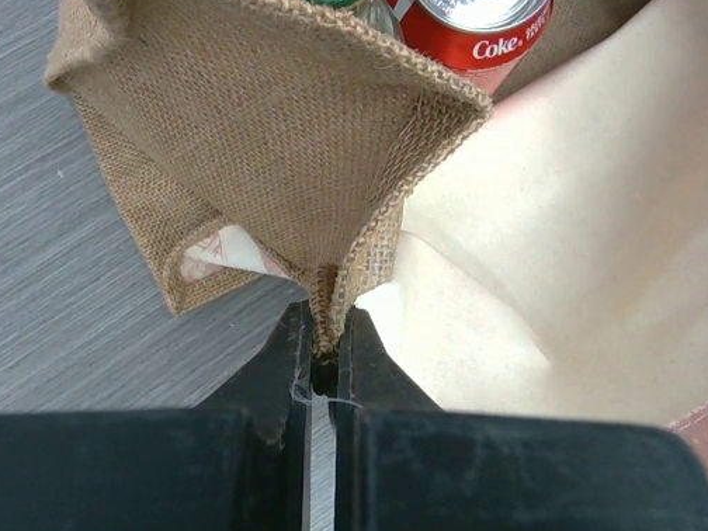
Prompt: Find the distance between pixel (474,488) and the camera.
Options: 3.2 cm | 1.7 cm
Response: 3.2 cm

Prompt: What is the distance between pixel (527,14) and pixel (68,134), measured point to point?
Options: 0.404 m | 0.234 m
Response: 0.234 m

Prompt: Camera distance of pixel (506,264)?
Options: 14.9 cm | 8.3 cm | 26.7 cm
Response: 26.7 cm

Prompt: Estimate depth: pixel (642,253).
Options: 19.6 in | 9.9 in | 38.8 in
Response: 9.9 in

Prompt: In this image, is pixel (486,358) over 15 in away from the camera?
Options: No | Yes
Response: No

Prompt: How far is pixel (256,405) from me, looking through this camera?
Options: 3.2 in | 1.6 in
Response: 3.2 in

